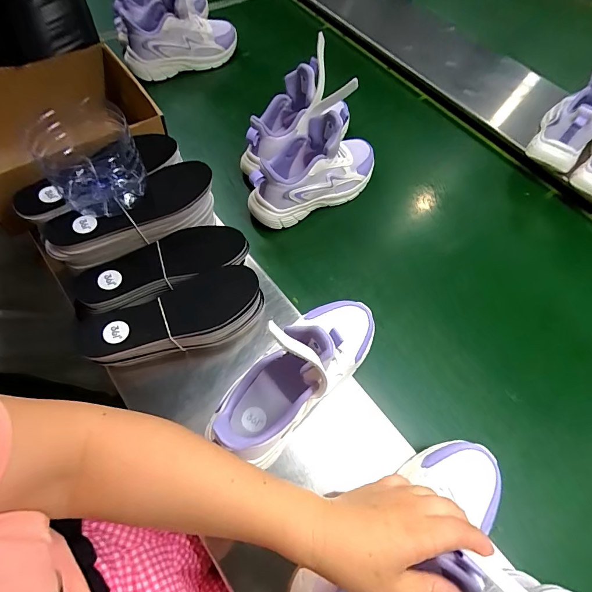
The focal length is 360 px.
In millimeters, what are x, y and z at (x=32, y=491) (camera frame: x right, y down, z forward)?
(-161, 120, 217)

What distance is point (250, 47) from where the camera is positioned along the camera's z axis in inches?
29.88

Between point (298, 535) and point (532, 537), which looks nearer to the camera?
point (298, 535)

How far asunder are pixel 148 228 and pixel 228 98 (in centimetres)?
50.9

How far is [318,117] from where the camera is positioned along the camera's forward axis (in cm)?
53.0

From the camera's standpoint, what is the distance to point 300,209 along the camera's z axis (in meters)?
0.572

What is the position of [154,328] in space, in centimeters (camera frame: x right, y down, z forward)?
(-16.4, 3.8, 41.3)

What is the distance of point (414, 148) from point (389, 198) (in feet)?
0.445

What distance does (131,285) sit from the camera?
0.434 m

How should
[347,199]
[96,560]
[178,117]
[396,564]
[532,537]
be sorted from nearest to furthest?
[396,564] → [96,560] → [532,537] → [347,199] → [178,117]

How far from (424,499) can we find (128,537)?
0.880 feet

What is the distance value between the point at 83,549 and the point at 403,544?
24.7cm

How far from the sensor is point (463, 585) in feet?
0.796

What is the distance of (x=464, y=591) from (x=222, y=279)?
1.217 feet

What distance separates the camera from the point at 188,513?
241mm

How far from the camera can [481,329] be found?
535 mm

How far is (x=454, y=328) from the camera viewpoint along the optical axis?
1.745ft

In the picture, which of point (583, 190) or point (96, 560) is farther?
point (583, 190)

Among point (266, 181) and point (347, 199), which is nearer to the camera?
point (266, 181)

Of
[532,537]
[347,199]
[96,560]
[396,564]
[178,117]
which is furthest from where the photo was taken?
[178,117]

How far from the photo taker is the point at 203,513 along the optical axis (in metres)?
0.240

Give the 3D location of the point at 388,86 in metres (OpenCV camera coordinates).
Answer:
(0.213, -0.481, 0.815)

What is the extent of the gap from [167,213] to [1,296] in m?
0.679
